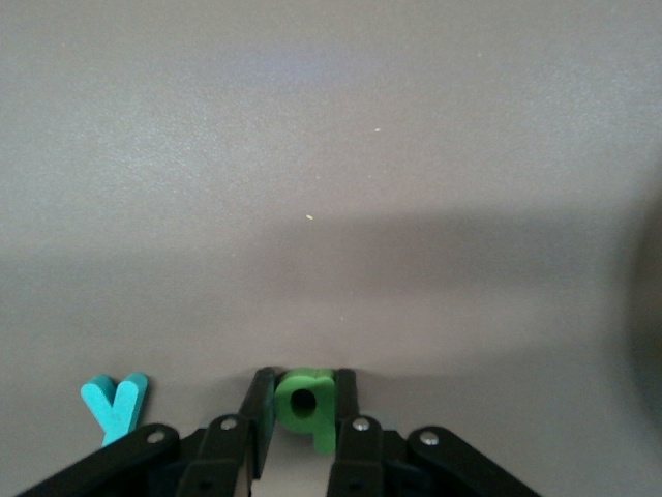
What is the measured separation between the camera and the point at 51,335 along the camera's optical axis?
16.1 centimetres

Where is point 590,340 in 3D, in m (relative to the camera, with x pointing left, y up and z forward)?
(-0.098, -0.034, 0.151)

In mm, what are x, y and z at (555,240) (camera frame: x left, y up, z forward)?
(-82, 3, 147)

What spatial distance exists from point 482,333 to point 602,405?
56 mm

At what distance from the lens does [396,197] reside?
0.148 meters

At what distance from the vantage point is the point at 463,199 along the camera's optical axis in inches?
5.78

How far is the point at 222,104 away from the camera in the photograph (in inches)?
5.75

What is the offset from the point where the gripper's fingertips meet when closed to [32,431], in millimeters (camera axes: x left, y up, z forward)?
(116, -17, 3)

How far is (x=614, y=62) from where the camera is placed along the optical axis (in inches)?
5.45

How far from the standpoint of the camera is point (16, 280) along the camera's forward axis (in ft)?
0.521

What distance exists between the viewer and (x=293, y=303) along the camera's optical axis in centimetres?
15.5

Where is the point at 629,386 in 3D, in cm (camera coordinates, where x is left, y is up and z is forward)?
(-11.4, -5.3, 15.3)

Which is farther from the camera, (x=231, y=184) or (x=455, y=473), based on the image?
(x=231, y=184)

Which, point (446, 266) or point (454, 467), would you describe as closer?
point (454, 467)

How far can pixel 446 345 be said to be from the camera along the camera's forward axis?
15.4cm

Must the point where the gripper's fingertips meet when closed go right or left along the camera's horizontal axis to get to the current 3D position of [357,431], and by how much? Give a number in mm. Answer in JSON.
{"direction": "right", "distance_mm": 18}

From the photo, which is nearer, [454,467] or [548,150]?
[454,467]

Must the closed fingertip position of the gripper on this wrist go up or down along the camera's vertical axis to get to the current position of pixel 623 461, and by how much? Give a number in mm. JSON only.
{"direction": "down", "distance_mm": 24}

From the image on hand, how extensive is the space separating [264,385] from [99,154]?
4.20 inches

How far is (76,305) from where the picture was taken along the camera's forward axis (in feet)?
0.521

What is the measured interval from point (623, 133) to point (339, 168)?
0.334 feet

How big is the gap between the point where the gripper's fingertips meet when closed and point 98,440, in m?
0.090

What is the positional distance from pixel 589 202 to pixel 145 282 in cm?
17.0

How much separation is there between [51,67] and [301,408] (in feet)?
0.522

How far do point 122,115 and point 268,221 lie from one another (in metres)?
0.067
